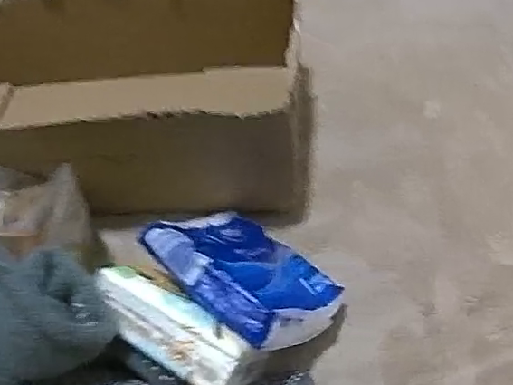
Which way, right or left, should the cardboard box at (x=157, y=83) be pushed, as seen from the camera, to bring it to the middle of the picture?
Answer: right
Pushing the cardboard box at (x=157, y=83) rightward: does that bring it nearer the image centre?
Answer: yes
